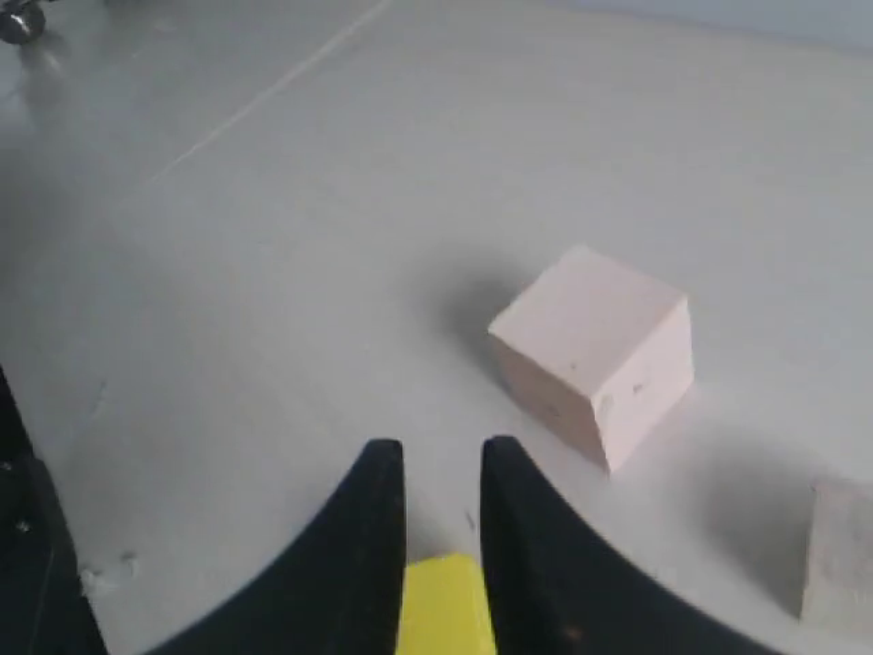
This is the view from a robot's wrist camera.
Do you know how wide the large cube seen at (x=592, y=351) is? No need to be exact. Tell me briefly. About 11 cm across.
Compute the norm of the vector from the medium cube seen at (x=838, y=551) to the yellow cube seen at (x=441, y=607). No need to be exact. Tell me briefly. Around 18 cm.
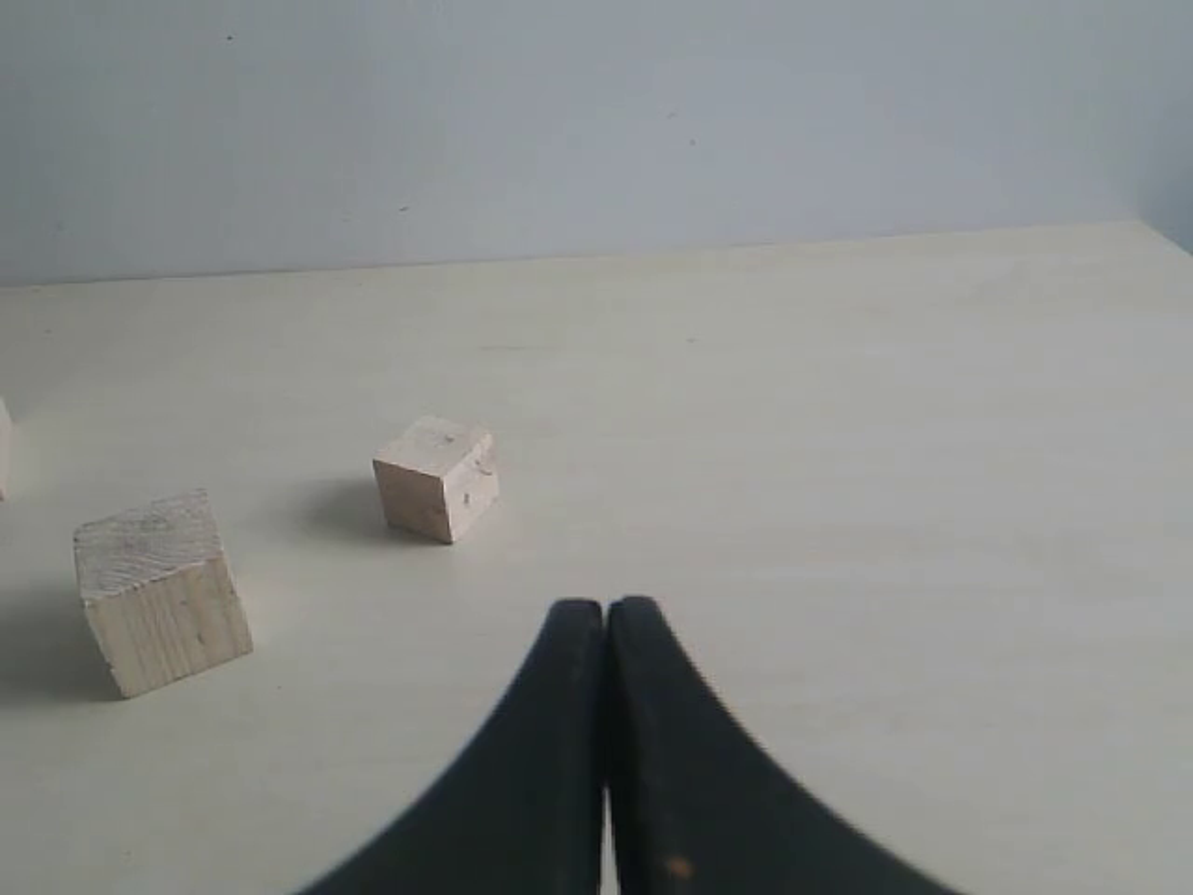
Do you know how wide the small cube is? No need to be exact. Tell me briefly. About 5 cm across.
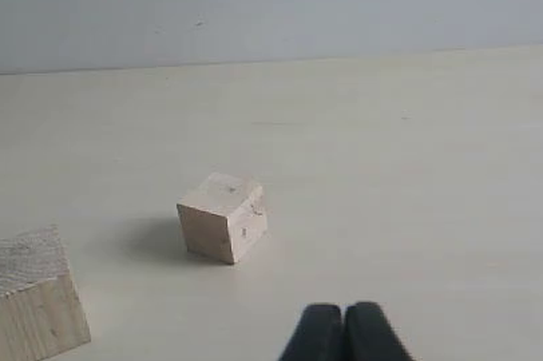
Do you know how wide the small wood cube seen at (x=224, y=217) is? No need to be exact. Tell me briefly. About 6 cm across.
